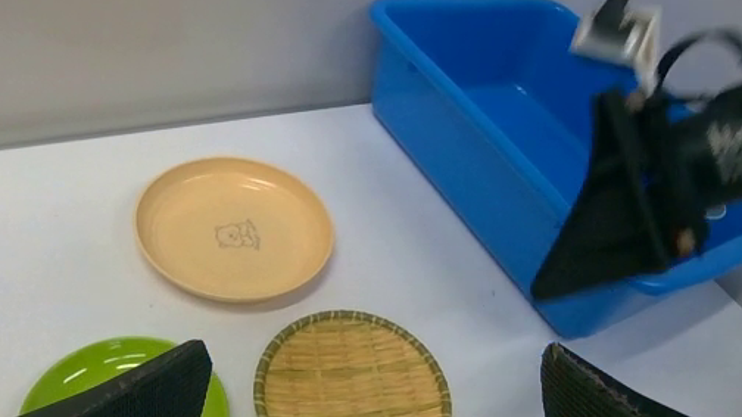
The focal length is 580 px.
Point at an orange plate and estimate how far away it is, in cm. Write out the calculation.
Location: (236, 230)
Endpoints: (137, 229), (331, 229)
Size in pixels = 331 − 137 = 194 px
Real size ≈ 19.6 cm
Distance from the camera = focal length × real size ÷ size in pixels = 580 × 19.6 ÷ 194 = 58.6 cm
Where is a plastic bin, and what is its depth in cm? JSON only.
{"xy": [507, 61], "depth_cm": 93.2}
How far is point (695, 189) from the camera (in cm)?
30.2
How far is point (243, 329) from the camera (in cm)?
54.3
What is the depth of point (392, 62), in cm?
73.0
